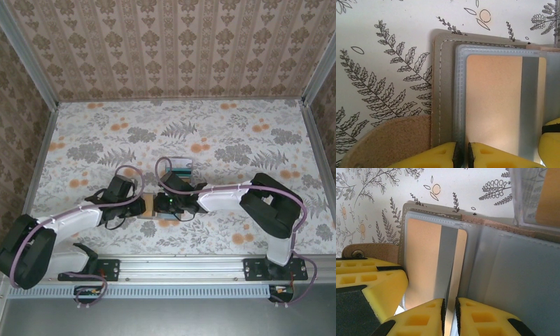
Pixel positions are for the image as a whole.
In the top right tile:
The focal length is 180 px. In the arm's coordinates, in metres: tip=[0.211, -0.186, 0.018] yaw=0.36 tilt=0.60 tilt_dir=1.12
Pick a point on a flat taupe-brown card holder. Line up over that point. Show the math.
Flat taupe-brown card holder: pixel (443, 94)
Where the gripper would land: (463, 150)
Error right in the image ≈ -0.009 m
Error up in the image ≈ 0.030 m
Image right, in the arm's axes = (cos(yaw), sin(yaw)) = (cos(0.36), sin(0.36)) = (0.936, 0.352)
Image up, in the arm's axes = (-sin(yaw), cos(yaw)) = (-0.352, 0.936)
Move = error right · image right + error up · image up = -0.009 · (0.936, 0.352) + 0.030 · (-0.352, 0.936) = (-0.019, 0.025) m
Target = tip + move = (0.211, -0.186) + (-0.019, 0.025) = (0.192, -0.161) m
Length of the move = √((-0.019)² + 0.025²) = 0.031 m
Lined up before the move (within 0.02 m)? 0.031 ≥ 0.02, so no
